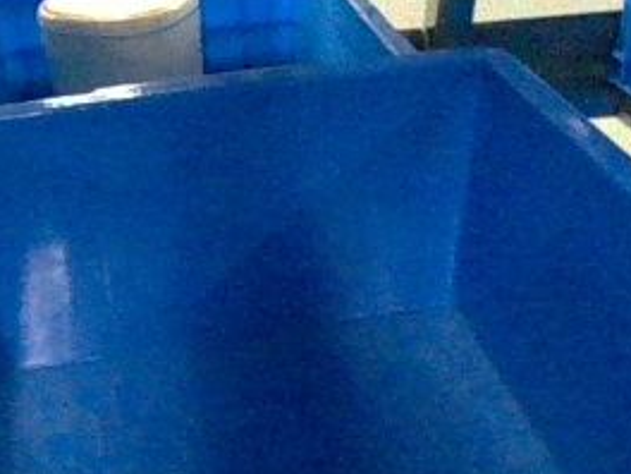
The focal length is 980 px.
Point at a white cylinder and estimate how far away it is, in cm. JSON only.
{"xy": [120, 29], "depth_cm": 82.6}
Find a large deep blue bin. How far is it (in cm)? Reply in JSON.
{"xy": [338, 317], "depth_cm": 63.4}
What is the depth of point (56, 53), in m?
0.85
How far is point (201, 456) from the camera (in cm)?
55.0
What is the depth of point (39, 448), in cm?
56.2
